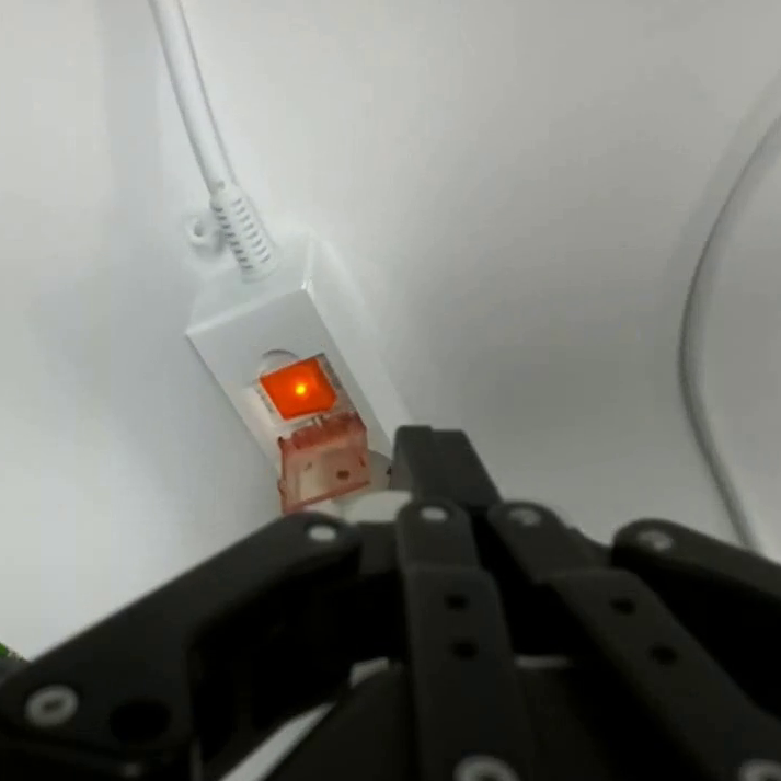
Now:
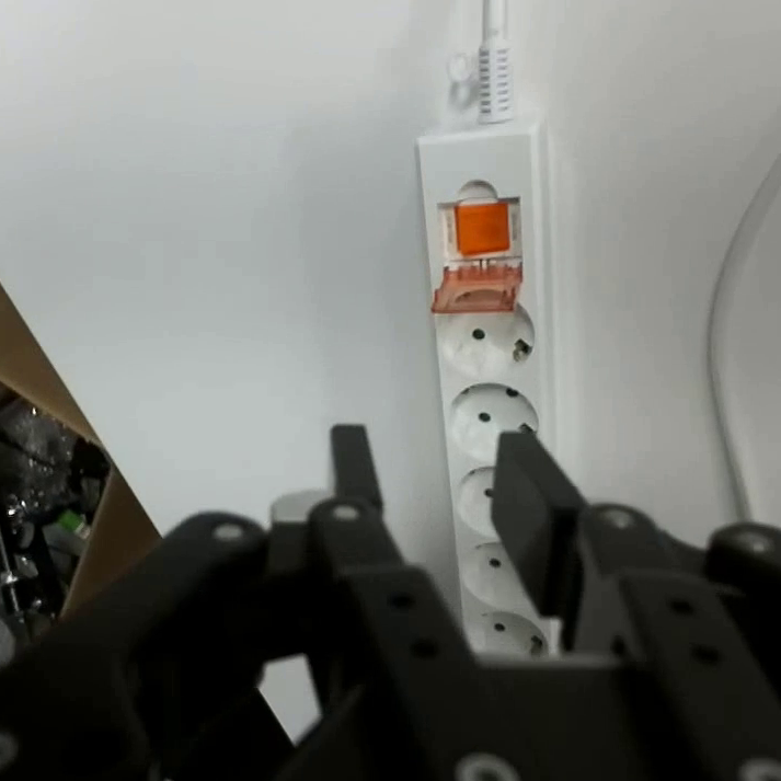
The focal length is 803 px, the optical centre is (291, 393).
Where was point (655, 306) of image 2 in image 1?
[650, 426]
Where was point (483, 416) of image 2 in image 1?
hidden
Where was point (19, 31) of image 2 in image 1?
out of view
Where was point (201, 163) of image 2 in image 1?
[95, 395]
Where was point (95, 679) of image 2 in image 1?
on the gripper
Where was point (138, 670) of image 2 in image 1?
on the gripper
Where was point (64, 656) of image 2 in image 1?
on the gripper
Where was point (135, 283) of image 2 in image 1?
[49, 527]
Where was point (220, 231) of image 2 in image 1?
[139, 456]
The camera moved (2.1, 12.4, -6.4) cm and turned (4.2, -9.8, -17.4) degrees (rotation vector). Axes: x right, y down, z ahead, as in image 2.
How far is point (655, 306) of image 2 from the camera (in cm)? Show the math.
Match in image 1: (650, 426)
Lens distortion: small
With the camera's turn undone = (650, 426) rotated by (-4.2, 9.8, 17.4) degrees = (794, 631)
Shift in y = 631 - 306 = 325 px
Pixels from centre = 631 - 393 = 238 px
Depth = (focal length * move down - pixels from centre * move ahead) / shift = (803 * 12.4 - 238 * (-6.4)) / 325 = (9957.2 - (-1523.2)) / 325 = 11480.4 / 325 = 35.3 cm
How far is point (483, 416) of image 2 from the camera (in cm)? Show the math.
Match in image 1: hidden, so can't triangulate
Depth ≈ 38.1 cm
